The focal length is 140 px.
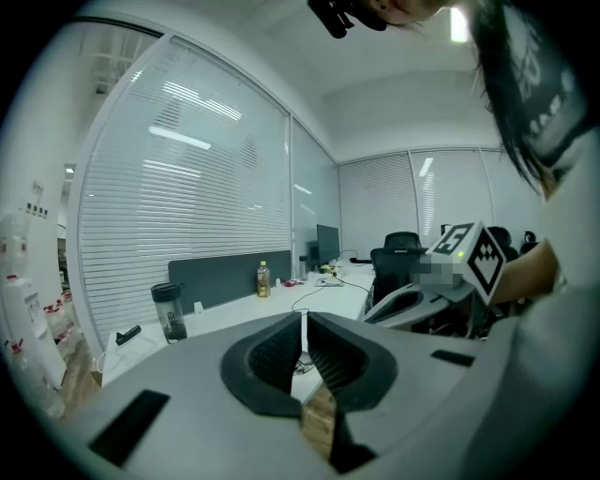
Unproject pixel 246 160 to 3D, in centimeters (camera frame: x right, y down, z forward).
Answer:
(-35.9, -51.5, 81.5)

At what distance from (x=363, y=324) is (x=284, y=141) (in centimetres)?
144.1

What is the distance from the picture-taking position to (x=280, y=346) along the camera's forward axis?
73 millimetres

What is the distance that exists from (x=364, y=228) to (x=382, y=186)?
707 millimetres

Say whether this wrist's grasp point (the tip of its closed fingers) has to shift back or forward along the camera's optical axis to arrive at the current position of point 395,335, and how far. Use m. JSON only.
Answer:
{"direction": "back", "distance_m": 0.053}

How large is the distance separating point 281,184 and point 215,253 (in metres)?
0.738

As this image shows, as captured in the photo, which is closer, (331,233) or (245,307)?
(245,307)

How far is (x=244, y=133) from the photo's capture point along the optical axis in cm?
78.6

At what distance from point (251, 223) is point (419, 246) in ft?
4.312

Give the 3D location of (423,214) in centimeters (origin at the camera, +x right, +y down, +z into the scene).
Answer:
(167.8, -35.1, 157.2)

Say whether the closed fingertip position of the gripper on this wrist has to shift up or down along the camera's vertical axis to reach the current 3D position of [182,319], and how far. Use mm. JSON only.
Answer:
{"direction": "down", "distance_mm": 215}

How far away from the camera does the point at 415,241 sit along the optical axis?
0.985 meters

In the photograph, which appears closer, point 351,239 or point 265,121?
point 265,121

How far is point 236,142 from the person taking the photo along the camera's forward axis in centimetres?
74.7

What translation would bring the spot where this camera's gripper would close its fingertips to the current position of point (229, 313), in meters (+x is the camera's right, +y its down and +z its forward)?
(-0.335, 0.283, 0.448)

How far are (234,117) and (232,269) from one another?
97.4cm

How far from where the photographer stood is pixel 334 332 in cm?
7.3

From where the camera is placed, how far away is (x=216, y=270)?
0.615 m

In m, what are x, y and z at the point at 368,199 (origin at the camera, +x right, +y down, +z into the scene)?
(1.043, -0.626, 2.011)

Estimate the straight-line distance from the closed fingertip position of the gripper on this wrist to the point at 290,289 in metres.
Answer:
0.857

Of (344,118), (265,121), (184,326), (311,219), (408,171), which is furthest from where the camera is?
(344,118)

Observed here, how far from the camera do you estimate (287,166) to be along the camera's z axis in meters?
1.162

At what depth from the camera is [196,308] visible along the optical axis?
50.7cm

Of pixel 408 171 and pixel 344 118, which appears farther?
pixel 344 118

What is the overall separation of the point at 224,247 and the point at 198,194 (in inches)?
11.87

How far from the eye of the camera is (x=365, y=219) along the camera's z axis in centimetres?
204.7

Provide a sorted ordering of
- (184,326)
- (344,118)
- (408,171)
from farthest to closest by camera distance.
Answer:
(344,118) → (408,171) → (184,326)
